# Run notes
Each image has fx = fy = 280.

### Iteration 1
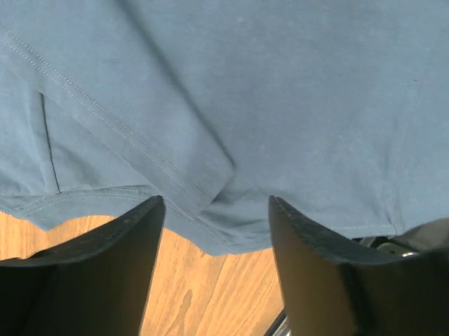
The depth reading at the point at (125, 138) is 8.4 inches.
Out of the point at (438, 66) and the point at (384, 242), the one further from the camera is the point at (384, 242).
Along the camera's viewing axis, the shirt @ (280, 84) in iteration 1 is 7.4 inches out.
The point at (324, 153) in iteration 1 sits 8.2 inches from the camera.

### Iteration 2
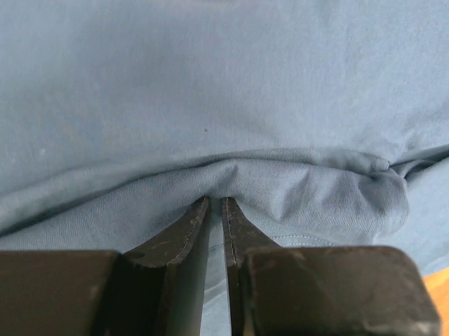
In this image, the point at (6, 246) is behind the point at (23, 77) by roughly 0.8 inches.
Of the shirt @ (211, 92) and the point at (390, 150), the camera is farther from the point at (390, 150).
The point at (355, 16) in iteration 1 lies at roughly 6.7 inches from the camera.
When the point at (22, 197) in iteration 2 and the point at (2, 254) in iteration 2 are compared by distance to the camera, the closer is the point at (2, 254) in iteration 2.
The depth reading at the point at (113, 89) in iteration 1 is 7.8 inches.
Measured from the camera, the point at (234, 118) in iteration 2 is 5.5 inches away.
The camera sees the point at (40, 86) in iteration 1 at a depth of 7.9 inches.
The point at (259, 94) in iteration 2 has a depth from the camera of 5.4 inches.
